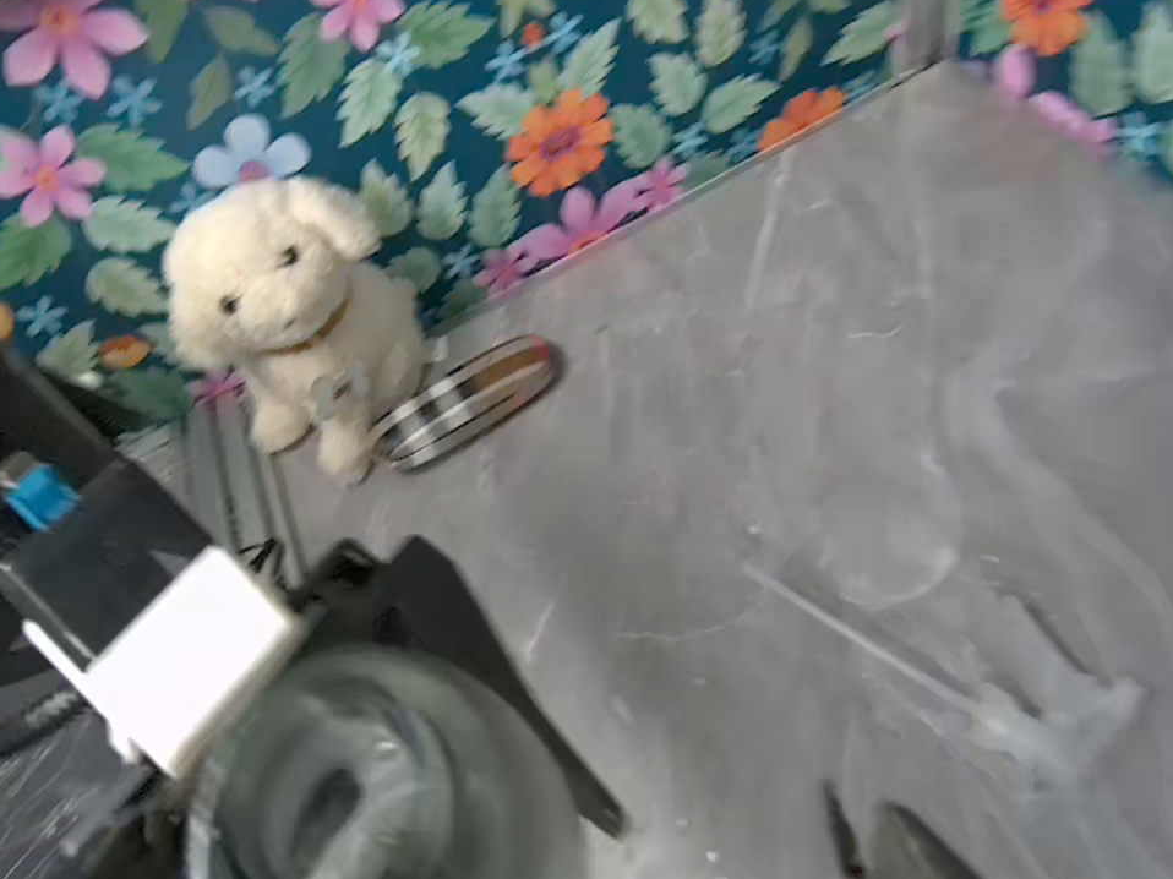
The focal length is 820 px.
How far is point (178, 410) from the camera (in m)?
0.763
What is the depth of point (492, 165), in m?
0.727
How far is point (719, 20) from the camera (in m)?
0.720
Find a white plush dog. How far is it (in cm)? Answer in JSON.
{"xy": [293, 310], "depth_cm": 57.2}
